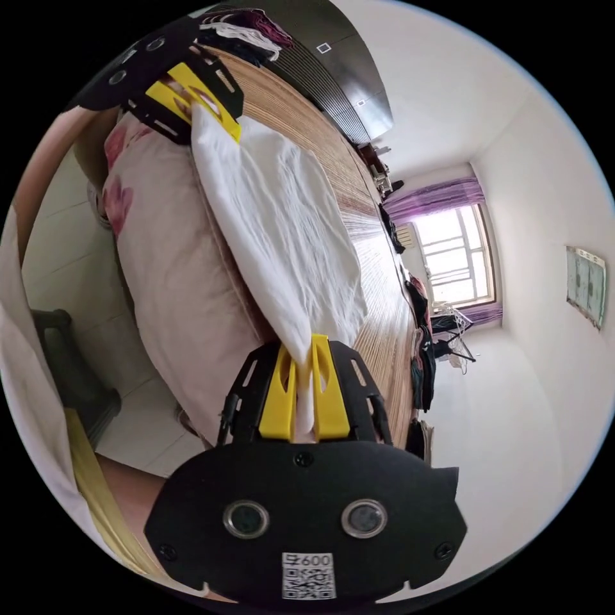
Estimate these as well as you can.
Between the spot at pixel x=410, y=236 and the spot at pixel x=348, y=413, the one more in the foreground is the spot at pixel x=348, y=413.
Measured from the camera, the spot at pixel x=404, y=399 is 71.1 cm away.
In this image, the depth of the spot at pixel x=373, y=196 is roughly 122.7 cm.
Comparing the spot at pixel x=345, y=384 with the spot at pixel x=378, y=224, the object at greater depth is the spot at pixel x=378, y=224.
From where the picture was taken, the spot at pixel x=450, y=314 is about 319.4 cm away.
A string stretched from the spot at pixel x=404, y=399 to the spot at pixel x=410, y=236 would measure 488.5 cm.
